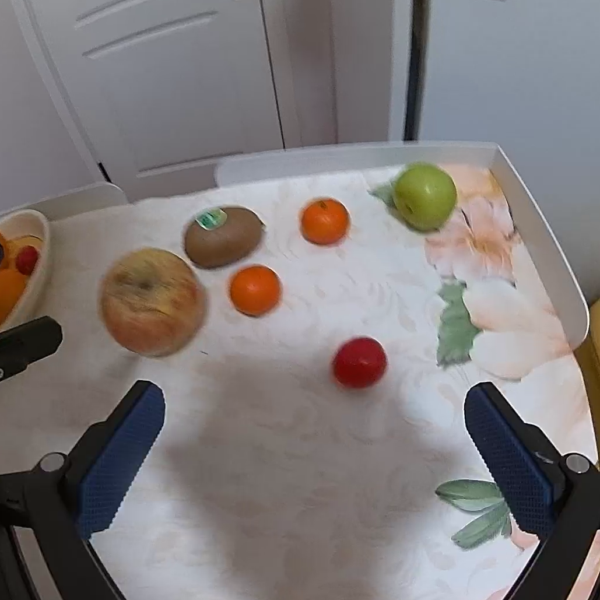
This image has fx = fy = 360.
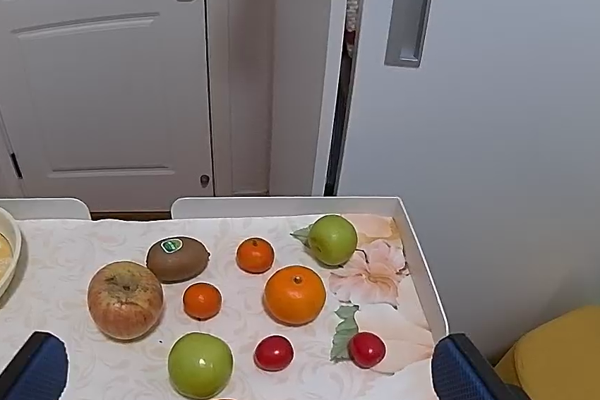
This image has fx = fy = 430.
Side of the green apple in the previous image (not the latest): right.
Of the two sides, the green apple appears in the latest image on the left.
